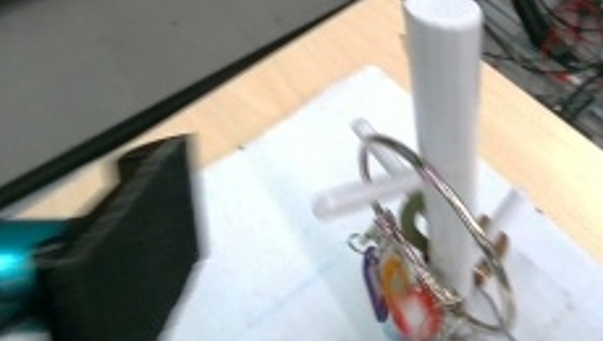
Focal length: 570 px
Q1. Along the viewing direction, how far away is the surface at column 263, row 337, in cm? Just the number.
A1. 37.7

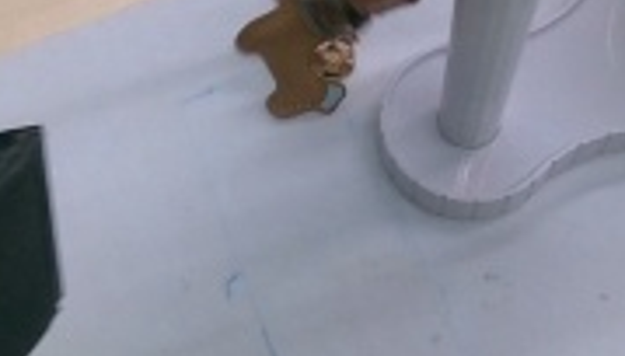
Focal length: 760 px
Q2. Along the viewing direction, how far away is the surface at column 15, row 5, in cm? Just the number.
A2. 31.6

